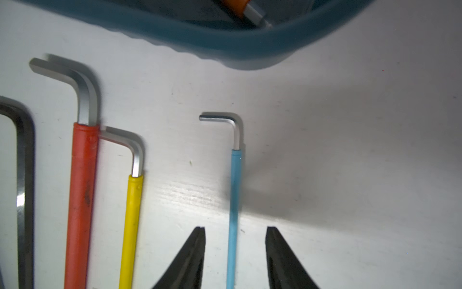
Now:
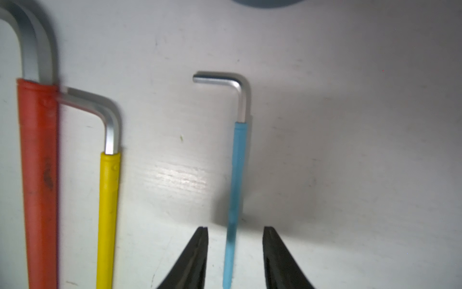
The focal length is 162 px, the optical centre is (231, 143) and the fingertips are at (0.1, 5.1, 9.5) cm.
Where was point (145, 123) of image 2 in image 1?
[163, 151]
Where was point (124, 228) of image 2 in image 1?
[143, 238]
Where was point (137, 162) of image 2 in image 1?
[155, 182]
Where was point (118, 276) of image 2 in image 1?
[137, 282]
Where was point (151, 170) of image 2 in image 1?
[166, 188]
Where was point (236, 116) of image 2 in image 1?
[232, 145]
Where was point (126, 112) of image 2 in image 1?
[149, 144]
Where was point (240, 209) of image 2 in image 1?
[239, 221]
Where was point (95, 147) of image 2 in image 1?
[124, 171]
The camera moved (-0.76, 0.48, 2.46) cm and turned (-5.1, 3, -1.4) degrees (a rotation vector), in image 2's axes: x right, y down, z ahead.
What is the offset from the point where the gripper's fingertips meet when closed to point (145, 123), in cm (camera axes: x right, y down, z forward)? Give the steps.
Match in image 1: (163, 151)
Lens distortion: small, but non-square pixels can throw off triangulation
Estimated depth: about 9.7 cm
Right of the camera = (x - centre x) * depth / focal length = (145 - 231) * 9.7 / 162 = -5.1 cm
Down from the camera = (y - centre y) * depth / focal length = (123 - 143) * 9.7 / 162 = -1.2 cm
Offset = (right, down, depth) - fingertips = (-5.1, -1.2, 9.7) - (0.1, 5.1, 9.5) = (-5.2, -6.3, 0.2) cm
Between the fingers? no
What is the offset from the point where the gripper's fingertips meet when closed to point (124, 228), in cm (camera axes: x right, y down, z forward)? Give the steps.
Match in image 1: (143, 238)
Lens distortion: small
Corrected for the turn = (143, 238) rotated by (5.1, -3, 1.4) degrees = (134, 220)
Parallax in x = 134 - 124 = 10 px
Pixels from centre = 134 - 231 = -97 px
Depth = (focal length * move right - pixels from centre * move ahead) / parallax = (162 * (-0.76) - (-97) * 2.46) / 10 = (-123.12 - (-238.62)) / 10 = 115.5 / 10 = 11.6 cm
Right of the camera: about -7.7 cm
Down from the camera: about 5.7 cm
Offset = (right, down, depth) - fingertips = (-7.7, 5.7, 11.6) - (0.1, 5.1, 9.5) = (-7.8, 0.6, 2.1) cm
Between the fingers? no
